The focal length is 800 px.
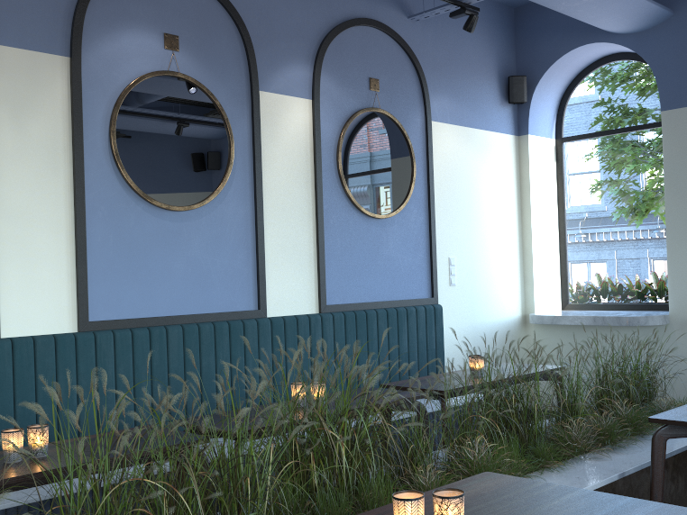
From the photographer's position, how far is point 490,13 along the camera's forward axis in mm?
7290

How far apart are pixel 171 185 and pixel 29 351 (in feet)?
4.26

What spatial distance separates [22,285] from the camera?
14.1 ft

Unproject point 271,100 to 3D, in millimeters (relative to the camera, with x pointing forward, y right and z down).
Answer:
(5496, -488, -1074)

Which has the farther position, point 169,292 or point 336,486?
point 169,292

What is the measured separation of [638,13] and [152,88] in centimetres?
385

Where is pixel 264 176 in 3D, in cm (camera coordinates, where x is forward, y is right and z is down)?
(543, -53, -55)

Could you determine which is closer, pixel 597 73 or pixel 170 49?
pixel 170 49

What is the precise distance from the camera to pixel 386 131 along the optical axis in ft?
20.5

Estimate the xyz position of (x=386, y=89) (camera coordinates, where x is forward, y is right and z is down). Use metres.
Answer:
(6.29, 0.34, -1.32)

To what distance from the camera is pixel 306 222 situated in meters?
5.67

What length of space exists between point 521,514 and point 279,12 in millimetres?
4304

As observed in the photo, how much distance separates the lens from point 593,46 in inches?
278

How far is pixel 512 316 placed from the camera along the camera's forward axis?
24.1 ft

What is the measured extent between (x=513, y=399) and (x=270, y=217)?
233 cm

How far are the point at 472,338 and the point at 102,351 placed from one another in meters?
3.46

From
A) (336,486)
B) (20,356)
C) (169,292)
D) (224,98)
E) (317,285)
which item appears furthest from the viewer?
(317,285)

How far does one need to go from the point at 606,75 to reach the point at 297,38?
10.7 ft

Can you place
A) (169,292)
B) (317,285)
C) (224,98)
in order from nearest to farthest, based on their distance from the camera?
(169,292) < (224,98) < (317,285)

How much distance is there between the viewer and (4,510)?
11.9 ft

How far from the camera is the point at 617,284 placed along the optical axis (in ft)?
24.1

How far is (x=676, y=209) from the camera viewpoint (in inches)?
253

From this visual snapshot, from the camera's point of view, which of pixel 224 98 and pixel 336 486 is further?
pixel 224 98
